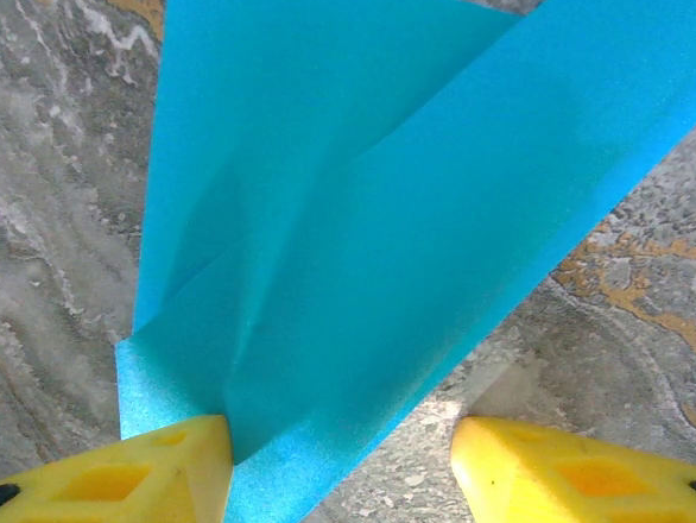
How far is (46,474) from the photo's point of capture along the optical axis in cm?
6.8

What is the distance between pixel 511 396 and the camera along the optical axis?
0.09 metres

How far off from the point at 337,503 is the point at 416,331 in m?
0.05

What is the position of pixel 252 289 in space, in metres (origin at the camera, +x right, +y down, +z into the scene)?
(-0.017, 0.005, 0.082)

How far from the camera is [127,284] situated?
85 millimetres

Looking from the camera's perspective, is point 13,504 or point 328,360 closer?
point 13,504

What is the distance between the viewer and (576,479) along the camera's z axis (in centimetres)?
7.2

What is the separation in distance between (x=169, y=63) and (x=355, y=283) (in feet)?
0.15

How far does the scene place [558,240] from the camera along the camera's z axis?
0.07 meters

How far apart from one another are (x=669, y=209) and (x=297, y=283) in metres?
0.06

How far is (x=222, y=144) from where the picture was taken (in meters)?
0.07

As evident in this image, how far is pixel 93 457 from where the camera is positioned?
73mm

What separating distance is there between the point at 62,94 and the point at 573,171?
0.08 m

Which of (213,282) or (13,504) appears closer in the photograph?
(13,504)

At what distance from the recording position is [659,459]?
69 mm

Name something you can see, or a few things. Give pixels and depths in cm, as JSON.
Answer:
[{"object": "creased teal paper sheet", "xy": [373, 235], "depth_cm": 7.6}]

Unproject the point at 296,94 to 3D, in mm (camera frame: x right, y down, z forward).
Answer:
(-8, -26, 71)
